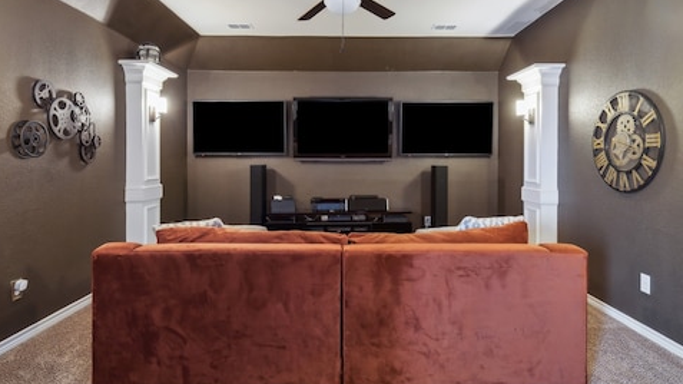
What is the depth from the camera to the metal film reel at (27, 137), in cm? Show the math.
Opposite edges: (10, 139), (50, 139)
Actual size parallel to the image plane: about 27.3 cm
Size in pixels = 50 - 10 = 40 px
Focal length: about 420 px
Depth = focal length * actual size / size in pixels = 420 * 27.3 / 40 = 286.6 cm
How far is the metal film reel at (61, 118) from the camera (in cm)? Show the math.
Opposite edges: (63, 96), (63, 140)
Actual size parallel to the image plane: about 33.2 cm
Size in pixels = 140 - 96 = 44 px
Depth = focal length * actual size / size in pixels = 420 * 33.2 / 44 = 316.9 cm
